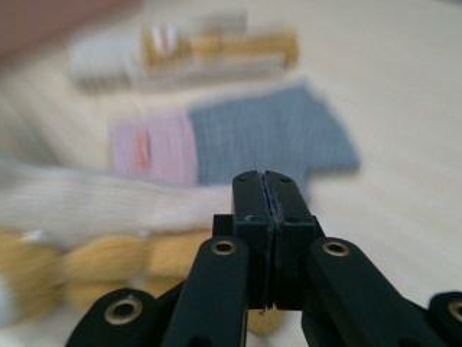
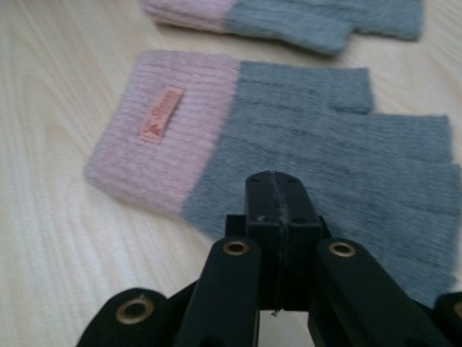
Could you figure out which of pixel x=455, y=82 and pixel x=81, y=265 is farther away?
Pixel x=455, y=82
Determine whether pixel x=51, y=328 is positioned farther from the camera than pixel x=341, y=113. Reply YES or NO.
NO
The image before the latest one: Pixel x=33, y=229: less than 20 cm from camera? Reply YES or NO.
YES
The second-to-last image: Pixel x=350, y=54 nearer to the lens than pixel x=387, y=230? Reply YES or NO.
NO
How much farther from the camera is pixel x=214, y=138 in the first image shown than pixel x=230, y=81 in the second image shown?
4.5 cm
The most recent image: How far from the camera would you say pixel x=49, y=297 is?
Roughly 12.8 cm
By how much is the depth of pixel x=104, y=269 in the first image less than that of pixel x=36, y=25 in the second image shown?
9.5 cm
